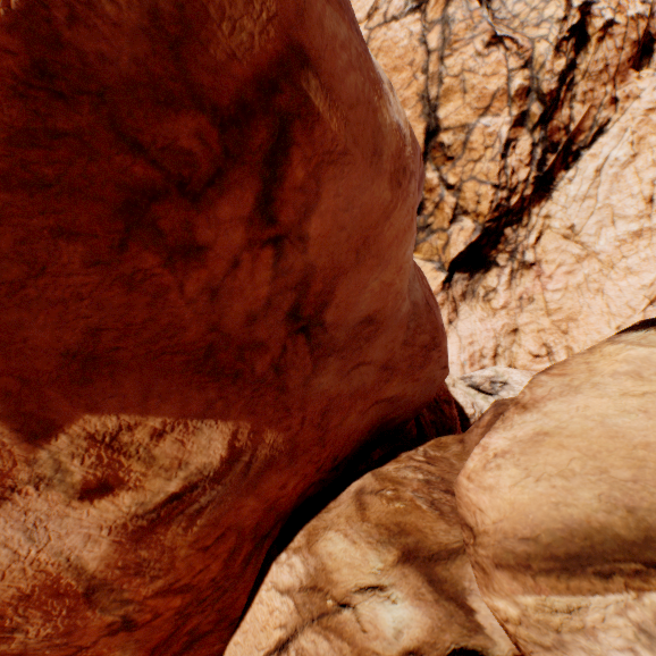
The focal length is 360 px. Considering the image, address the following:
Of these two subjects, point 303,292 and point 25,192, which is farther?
point 303,292

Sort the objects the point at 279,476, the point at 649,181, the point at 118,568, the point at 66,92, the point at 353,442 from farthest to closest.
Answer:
the point at 649,181
the point at 353,442
the point at 279,476
the point at 118,568
the point at 66,92

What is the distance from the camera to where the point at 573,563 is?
2.84 m

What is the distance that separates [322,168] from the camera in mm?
3676

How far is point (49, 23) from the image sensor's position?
208cm

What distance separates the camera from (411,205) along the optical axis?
216 inches

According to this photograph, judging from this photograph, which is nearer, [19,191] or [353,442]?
[19,191]

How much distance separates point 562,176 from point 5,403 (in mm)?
27992

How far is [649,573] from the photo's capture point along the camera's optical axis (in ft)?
8.70

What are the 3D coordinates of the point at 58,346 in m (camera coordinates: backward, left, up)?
(-3.15, 2.35, -0.17)

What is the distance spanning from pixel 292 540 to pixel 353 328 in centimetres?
381

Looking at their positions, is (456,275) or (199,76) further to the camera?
(456,275)

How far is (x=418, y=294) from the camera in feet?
25.9

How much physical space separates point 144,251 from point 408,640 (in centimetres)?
512

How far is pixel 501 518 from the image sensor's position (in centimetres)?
333

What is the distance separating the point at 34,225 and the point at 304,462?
15.5 ft

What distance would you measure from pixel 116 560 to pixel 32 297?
120 inches

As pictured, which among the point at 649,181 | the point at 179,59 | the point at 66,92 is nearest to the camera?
the point at 66,92

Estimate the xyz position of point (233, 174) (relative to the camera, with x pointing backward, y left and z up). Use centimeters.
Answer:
(-312, 81, 131)

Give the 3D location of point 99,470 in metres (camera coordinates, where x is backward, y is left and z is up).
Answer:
(-3.65, 2.32, -1.45)

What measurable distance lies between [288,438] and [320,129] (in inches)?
155

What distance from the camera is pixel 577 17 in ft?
62.1

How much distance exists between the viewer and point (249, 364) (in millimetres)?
4431
